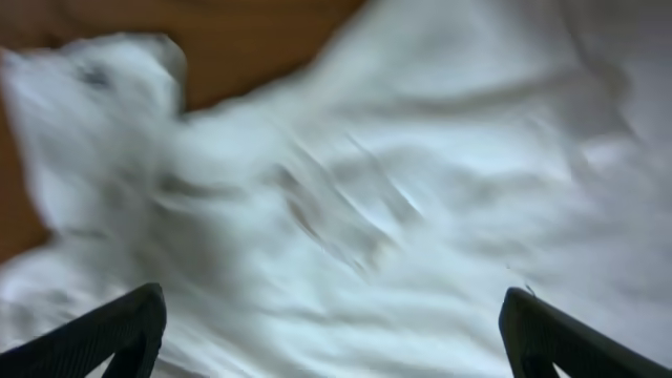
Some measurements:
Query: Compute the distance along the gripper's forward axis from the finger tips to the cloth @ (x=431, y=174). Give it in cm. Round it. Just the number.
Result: 10
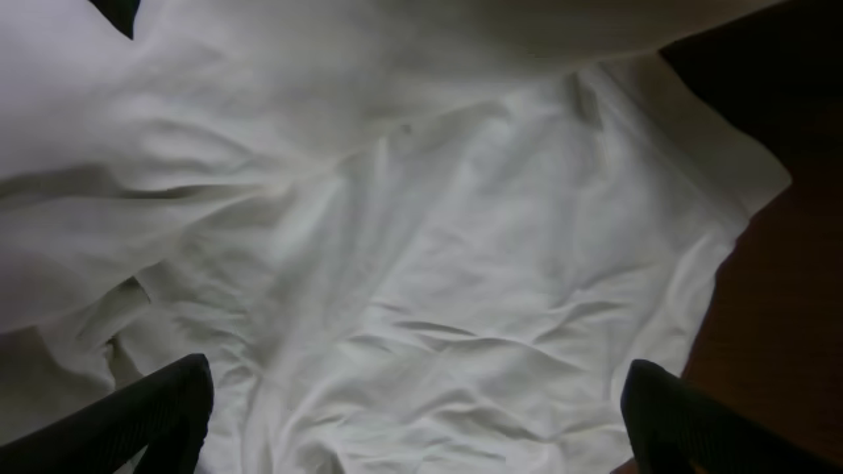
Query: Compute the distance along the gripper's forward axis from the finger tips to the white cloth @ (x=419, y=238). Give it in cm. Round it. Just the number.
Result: 8
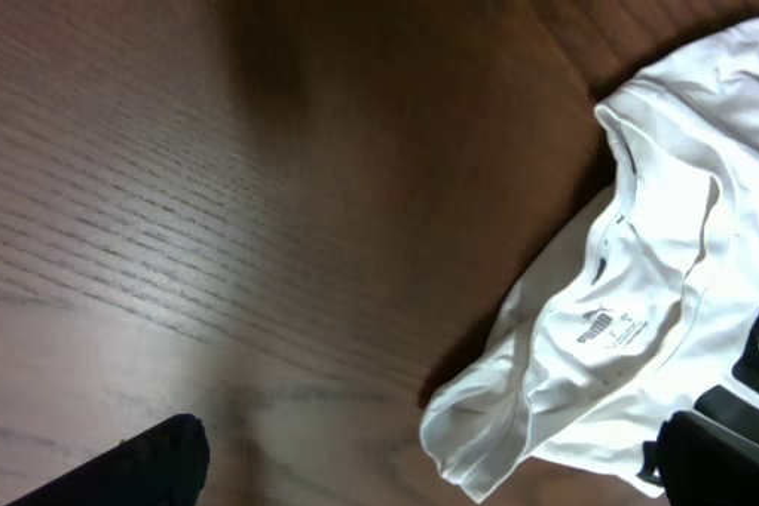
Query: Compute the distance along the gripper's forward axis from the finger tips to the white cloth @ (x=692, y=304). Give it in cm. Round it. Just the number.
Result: 15
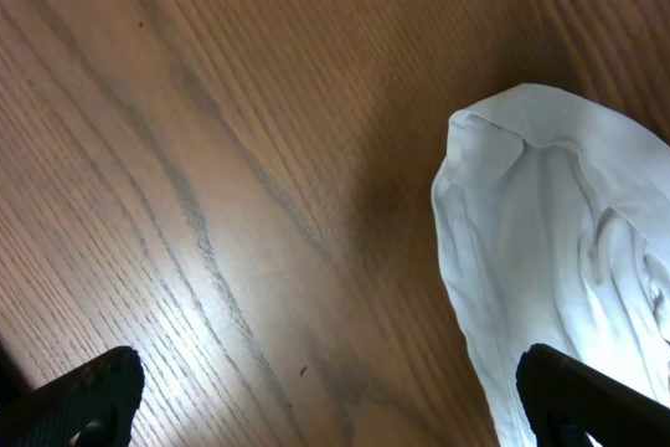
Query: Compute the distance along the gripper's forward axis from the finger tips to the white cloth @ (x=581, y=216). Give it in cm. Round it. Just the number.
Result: 15
